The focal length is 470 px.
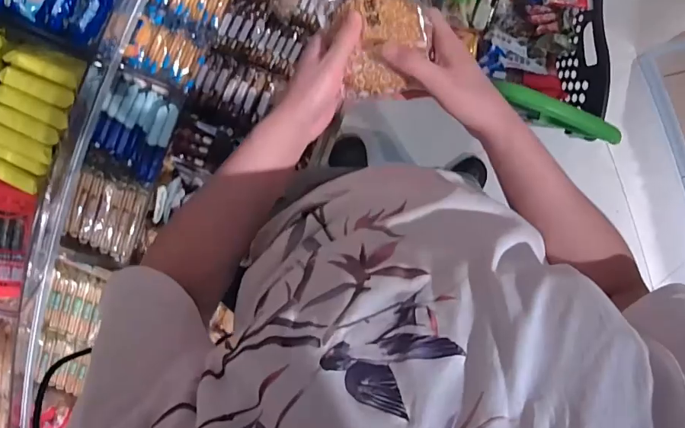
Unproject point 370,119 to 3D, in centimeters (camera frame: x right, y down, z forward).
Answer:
(8.9, -29.2, 143.1)

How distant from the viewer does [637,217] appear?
1.530m

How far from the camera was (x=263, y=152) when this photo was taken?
424mm

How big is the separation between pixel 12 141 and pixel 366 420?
0.400 meters

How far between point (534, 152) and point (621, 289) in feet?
0.502

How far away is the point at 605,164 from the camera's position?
4.997 feet

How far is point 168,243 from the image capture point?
436 mm

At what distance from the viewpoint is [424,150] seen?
143.1cm

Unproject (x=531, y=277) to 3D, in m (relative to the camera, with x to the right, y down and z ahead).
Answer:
(0.113, 0.042, 0.267)

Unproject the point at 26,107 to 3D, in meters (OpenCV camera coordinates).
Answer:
(-0.300, -0.086, 0.360)

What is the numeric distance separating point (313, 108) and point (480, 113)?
0.510 feet

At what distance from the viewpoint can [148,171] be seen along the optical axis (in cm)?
69.6

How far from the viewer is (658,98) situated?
1.362 meters

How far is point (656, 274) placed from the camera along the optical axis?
1582 millimetres

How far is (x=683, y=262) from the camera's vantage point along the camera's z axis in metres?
1.544
